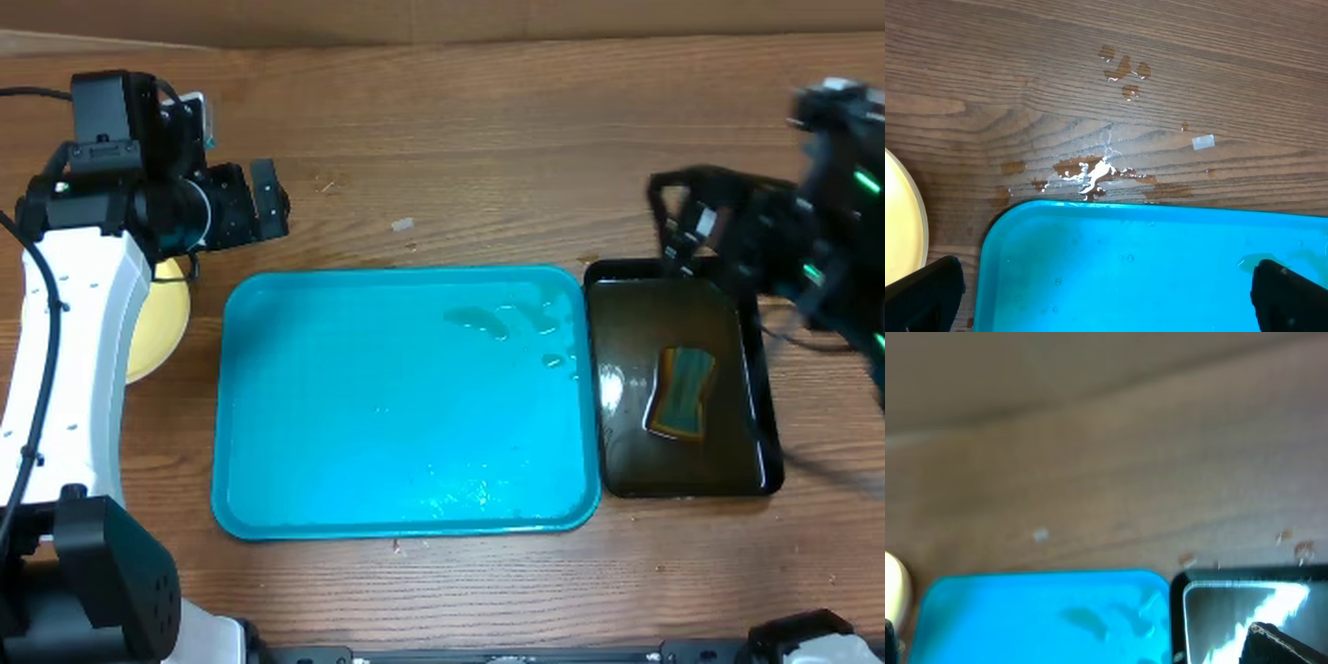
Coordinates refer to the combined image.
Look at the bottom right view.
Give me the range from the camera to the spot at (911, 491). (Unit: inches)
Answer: 28.8 inches
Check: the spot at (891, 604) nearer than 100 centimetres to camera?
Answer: yes
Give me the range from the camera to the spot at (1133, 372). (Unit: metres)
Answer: 0.611 metres
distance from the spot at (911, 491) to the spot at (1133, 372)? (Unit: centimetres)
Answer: 51.4 centimetres
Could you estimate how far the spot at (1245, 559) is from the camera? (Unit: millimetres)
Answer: 443 millimetres
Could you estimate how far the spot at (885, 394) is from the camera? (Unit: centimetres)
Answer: 67.1 centimetres
